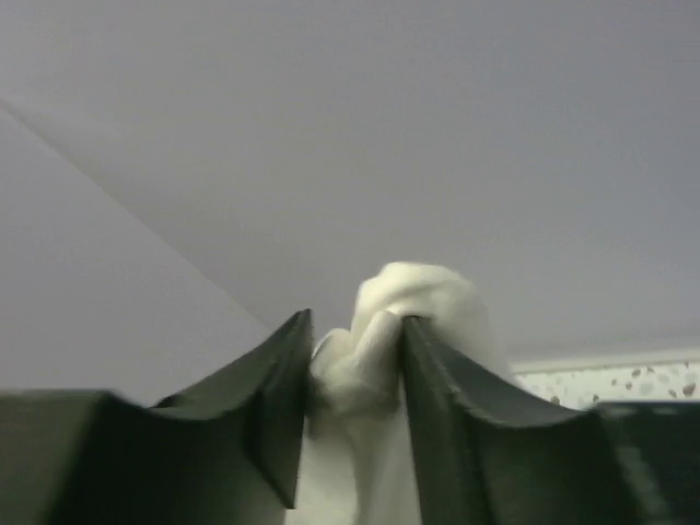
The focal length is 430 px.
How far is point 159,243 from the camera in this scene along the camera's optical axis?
2.972 feet

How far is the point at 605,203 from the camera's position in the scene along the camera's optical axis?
0.499 m

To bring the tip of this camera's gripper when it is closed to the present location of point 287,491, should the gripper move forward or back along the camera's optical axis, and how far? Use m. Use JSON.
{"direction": "back", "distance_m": 0.035}

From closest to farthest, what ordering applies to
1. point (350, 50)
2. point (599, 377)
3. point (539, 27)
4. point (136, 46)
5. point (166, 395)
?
point (539, 27), point (350, 50), point (136, 46), point (599, 377), point (166, 395)

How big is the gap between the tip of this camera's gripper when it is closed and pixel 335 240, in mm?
569

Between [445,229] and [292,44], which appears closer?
[292,44]

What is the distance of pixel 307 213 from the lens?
0.688 meters

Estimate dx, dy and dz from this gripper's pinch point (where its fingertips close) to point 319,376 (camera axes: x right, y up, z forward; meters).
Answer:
(-0.010, -0.014, -0.020)

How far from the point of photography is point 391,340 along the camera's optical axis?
0.131m

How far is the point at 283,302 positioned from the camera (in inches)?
36.40

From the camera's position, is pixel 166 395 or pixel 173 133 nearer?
pixel 173 133

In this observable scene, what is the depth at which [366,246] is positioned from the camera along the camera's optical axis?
69.8 centimetres

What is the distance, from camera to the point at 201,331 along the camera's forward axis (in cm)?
93.3

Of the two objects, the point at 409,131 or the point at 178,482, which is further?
the point at 409,131

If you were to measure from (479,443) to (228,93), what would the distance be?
23.35 inches

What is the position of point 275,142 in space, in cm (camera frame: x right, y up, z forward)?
(-11.7, 17.7, 60.0)

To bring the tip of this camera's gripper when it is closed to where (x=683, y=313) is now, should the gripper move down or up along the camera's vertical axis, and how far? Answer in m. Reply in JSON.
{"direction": "down", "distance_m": 0.042}

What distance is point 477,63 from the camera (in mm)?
432

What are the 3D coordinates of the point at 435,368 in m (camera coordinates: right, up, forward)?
(0.017, -0.022, 0.094)

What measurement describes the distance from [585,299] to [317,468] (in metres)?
0.594

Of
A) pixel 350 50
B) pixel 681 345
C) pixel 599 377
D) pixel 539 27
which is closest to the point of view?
pixel 539 27

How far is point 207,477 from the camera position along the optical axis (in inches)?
2.35

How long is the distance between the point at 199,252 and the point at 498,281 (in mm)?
593

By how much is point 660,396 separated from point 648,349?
0.252ft

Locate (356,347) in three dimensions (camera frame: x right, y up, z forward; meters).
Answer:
(-0.001, -0.024, 0.134)

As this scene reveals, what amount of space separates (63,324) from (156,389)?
207 millimetres

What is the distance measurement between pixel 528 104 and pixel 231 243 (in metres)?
0.580
